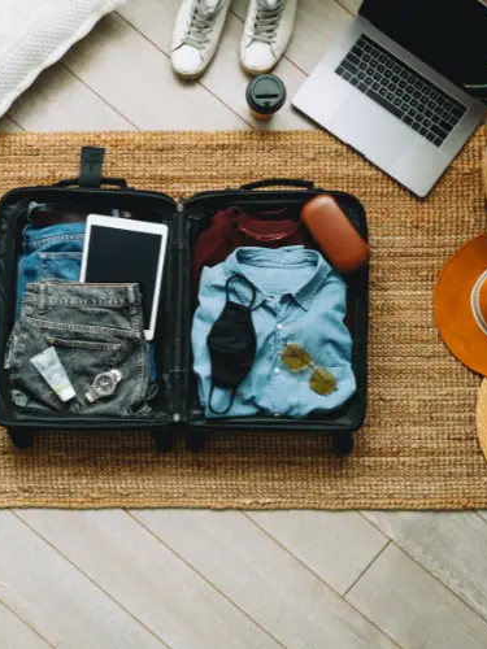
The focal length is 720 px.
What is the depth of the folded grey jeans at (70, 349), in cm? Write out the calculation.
Opposite edges: (3, 365), (152, 365)
Physical size ~ 24.7 cm
Size in the image = 152 - 3 = 149 px
Distance from the camera = focal length * physical size / size in the image = 720 * 24.7 / 149 = 119.4 cm
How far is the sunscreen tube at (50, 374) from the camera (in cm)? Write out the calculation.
Opposite edges: (41, 351), (71, 399)
Physical size ~ 9.3 cm
Size in the image = sqrt((71 - 41)**2 + (399 - 351)**2) = 57 px
Distance from the camera = focal length * physical size / size in the image = 720 * 9.3 / 57 = 117.5 cm
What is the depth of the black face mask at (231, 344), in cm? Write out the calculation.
Opposite edges: (229, 276), (229, 410)
Physical size ~ 22.0 cm
Size in the image = 410 - 276 = 134 px
Distance from the camera = focal length * physical size / size in the image = 720 * 22.0 / 134 = 118.2 cm
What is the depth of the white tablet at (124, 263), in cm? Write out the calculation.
Opposite edges: (161, 223), (146, 340)
Physical size ~ 19.8 cm
Size in the image = sqrt((161 - 146)**2 + (340 - 223)**2) = 118 px
Distance from the camera = focal length * physical size / size in the image = 720 * 19.8 / 118 = 120.8 cm
